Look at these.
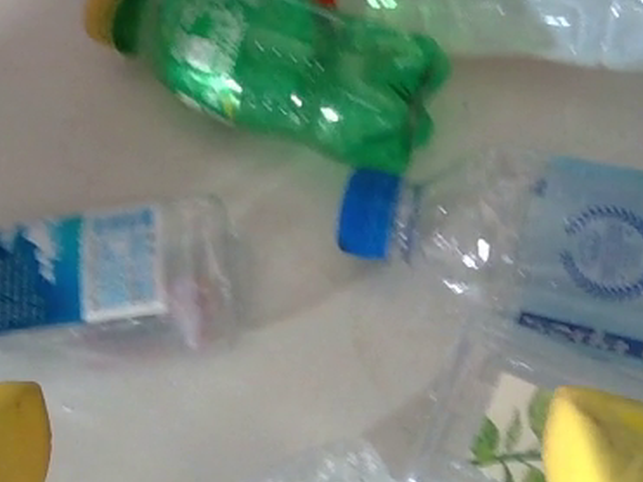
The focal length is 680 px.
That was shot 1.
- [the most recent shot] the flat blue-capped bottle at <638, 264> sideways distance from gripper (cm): right 9.9
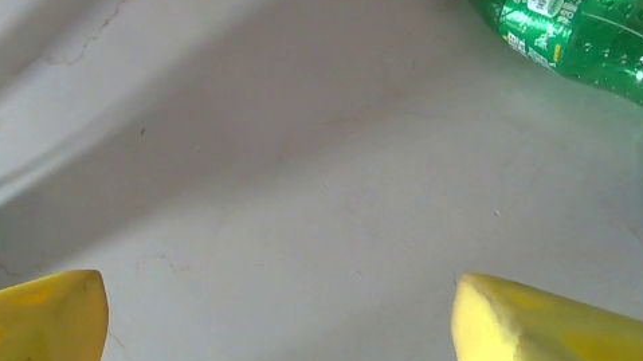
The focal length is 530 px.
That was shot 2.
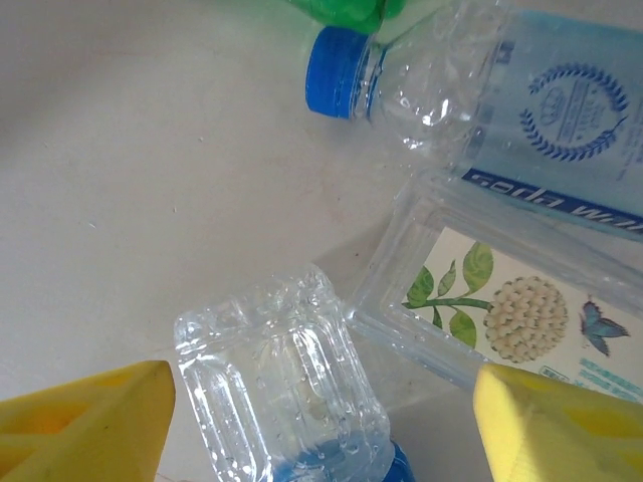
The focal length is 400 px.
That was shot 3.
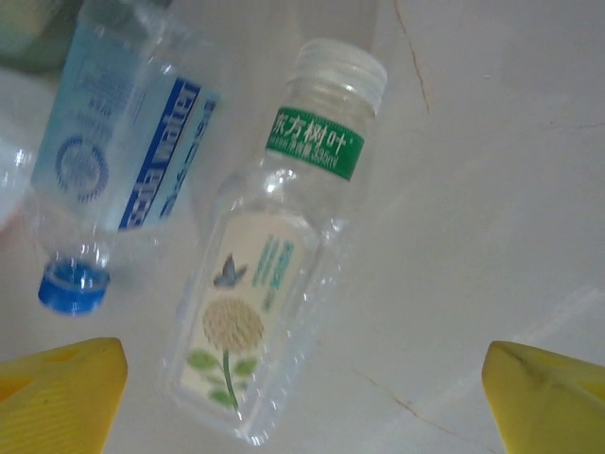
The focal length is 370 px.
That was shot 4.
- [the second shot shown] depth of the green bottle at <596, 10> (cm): 20.5
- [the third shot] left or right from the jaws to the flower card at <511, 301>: right
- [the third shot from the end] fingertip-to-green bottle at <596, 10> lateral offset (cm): right 12.5
